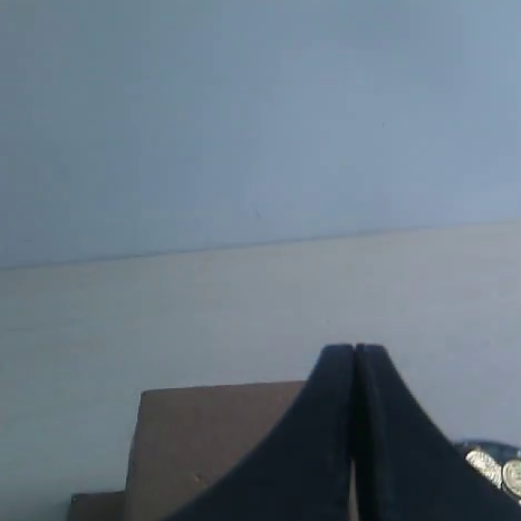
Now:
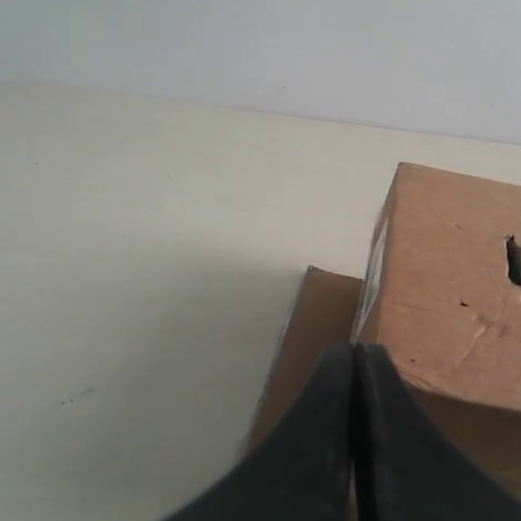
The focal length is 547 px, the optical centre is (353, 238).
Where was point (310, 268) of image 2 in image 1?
[74, 498]
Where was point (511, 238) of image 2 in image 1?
hidden
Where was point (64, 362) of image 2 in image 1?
out of view
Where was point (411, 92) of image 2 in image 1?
[171, 220]
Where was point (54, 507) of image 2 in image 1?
out of view
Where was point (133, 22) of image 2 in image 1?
out of view
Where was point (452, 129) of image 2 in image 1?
[223, 244]
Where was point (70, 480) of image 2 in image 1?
out of view
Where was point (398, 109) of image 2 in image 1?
[163, 238]
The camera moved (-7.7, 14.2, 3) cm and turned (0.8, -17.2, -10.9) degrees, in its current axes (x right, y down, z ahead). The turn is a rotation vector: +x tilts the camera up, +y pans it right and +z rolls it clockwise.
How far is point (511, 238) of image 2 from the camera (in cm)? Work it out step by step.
Same point in image 1: hidden, so can't triangulate
Depth by eye ≈ 31.1 cm
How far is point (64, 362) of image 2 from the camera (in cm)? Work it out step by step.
Same point in image 1: out of view, so can't triangulate
Depth by eye ≈ 32.6 cm
